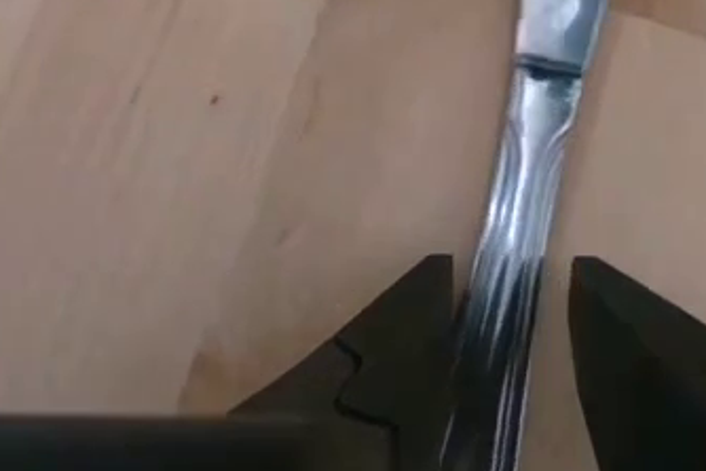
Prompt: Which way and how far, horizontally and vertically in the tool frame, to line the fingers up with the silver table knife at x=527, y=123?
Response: 0.1 cm to the right / 2.2 cm up.

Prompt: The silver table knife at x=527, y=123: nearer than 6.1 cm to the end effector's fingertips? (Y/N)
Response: Y.

